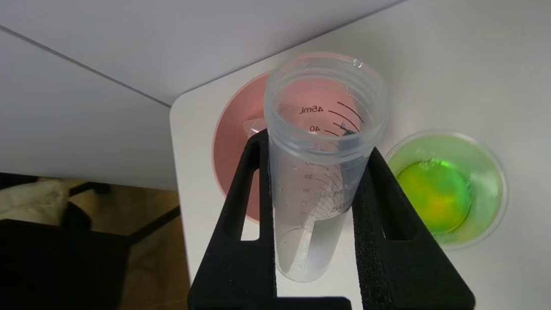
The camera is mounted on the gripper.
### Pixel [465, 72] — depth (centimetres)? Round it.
I'd say 32 centimetres.

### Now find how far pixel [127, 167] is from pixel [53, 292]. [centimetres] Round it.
Around 34 centimetres.

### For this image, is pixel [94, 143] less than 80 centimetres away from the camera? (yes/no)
yes

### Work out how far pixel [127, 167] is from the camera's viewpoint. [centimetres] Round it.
70 centimetres from the camera.

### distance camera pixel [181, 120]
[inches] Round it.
Its depth is about 18 inches.

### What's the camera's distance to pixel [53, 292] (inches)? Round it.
Around 29 inches.

